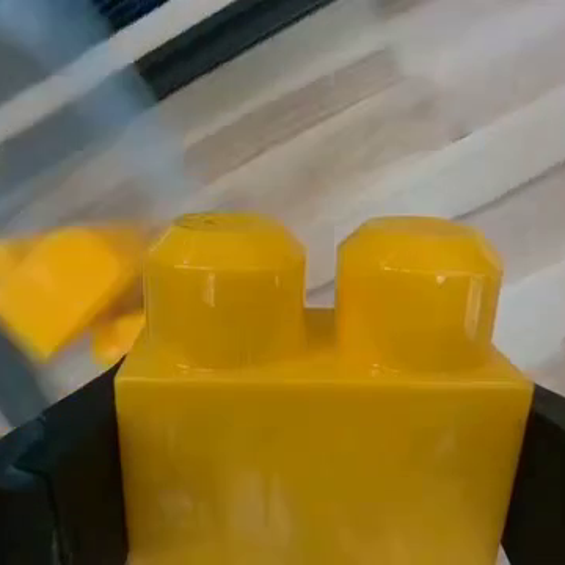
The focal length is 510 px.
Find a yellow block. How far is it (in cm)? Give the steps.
Location: (324, 422)
Opposite edges: (116, 390), (531, 390)
Apparent size = 531 − 116 = 415 px
True size ≈ 6.3 cm
Distance from the camera = focal length × true size / apparent size = 510 × 6.3 / 415 = 7.7 cm
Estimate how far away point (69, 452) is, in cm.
6.5
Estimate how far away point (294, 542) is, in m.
0.085
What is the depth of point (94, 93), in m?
0.281
